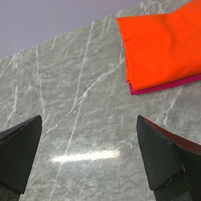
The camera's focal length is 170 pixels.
Measured against the claw, the folded bright orange t-shirt at (x=170, y=41) lies right.
Measured against the claw, the folded magenta garment at (x=175, y=85) lies right.
In the gripper's forward direction, the gap from the tips to the folded bright orange t-shirt at (x=170, y=41) measures 9.7 inches.
Projected onto the approach axis, the distance from the fingertips to the folded magenta garment at (x=175, y=85) comes to 6.9 inches.
